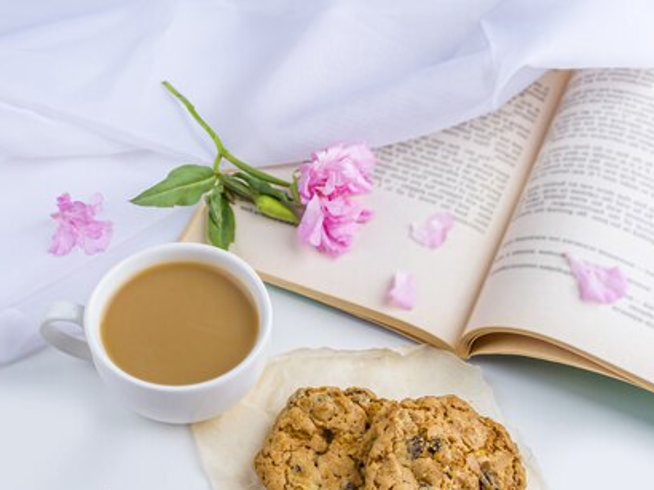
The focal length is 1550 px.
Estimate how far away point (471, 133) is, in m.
0.806
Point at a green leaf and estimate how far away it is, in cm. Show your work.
Location: (179, 187)
Edge pixels: (133, 203), (216, 174)
Size in the image = √((216 - 133)² + (203 - 174)²) = 88 px
True size ≈ 4.3 cm
Distance from the camera = focal length × true size / size in the image = 1550 × 4.3 / 88 = 75.7 cm
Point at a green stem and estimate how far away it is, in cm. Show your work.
Location: (220, 144)
Edge pixels: (161, 83), (291, 185)
Size in the image = √((291 - 161)² + (185 - 83)²) = 165 px
True size ≈ 8.2 cm
Distance from the camera = focal length × true size / size in the image = 1550 × 8.2 / 165 = 77.0 cm
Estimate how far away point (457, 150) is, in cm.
80.0
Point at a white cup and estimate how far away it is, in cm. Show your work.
Location: (160, 393)
Edge pixels: (42, 324), (263, 351)
Size in the image = √((263 - 42)² + (351 - 324)²) = 223 px
True size ≈ 10.0 cm
Distance from the camera = focal length × true size / size in the image = 1550 × 10.0 / 223 = 69.5 cm
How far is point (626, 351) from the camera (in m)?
0.713
